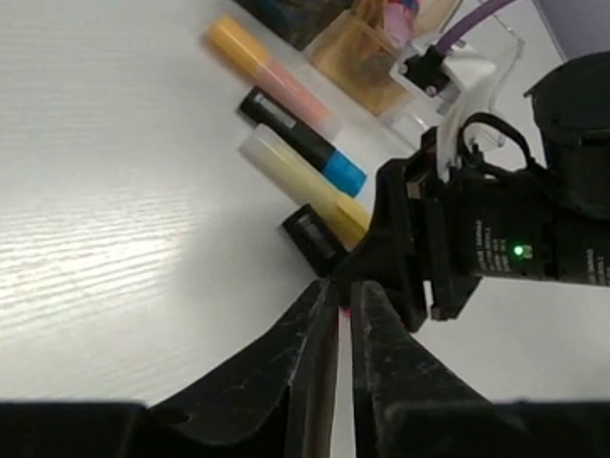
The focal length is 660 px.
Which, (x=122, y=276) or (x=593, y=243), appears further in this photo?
(x=122, y=276)

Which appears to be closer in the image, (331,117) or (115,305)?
(115,305)

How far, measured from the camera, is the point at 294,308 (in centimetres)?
12.3

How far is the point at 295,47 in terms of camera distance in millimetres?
518

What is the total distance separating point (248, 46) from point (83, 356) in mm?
239

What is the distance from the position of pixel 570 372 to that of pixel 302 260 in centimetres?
27.7

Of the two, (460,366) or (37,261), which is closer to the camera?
(37,261)

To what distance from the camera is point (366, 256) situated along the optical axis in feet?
1.26

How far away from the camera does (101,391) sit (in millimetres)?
340

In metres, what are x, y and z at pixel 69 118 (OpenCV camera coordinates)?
(-0.133, -0.063, 0.389)

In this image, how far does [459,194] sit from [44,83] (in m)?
0.24

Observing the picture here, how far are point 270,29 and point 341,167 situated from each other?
126 millimetres

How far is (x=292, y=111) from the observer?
0.48 meters

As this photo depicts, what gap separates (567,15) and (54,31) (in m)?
0.67

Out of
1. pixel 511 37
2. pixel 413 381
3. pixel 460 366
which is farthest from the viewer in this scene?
pixel 511 37

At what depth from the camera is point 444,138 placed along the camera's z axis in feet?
1.06

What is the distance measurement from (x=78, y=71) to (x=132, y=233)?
105 mm

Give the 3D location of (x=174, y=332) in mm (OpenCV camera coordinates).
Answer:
(-71, 57, 373)

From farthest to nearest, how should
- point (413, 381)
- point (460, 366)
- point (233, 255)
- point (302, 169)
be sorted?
1. point (460, 366)
2. point (302, 169)
3. point (233, 255)
4. point (413, 381)

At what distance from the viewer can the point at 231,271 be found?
0.41 meters

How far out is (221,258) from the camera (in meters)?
0.41

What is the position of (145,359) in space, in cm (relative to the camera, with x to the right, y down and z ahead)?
(-8.3, 6.9, 35.8)

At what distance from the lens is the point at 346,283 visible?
1.361 ft
